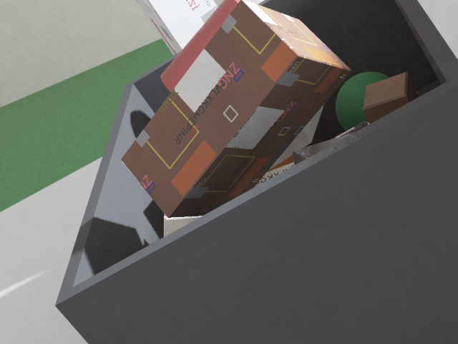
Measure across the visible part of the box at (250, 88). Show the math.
Real span ≈ 16.9 cm
Edges: (155, 202), (304, 25)
Span in pixels = sqrt((304 - 155)^2 + (202 - 25)^2) = 231 px
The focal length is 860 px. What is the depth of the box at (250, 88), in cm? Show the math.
Distance = focal length * real span / span in pixels = 860 * 16.9 / 231 = 62.9 cm
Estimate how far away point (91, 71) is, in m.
4.86
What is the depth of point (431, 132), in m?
0.51
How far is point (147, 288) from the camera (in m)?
0.56
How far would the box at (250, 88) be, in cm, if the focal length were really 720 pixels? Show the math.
Distance = focal length * real span / span in pixels = 720 * 16.9 / 231 = 52.7 cm
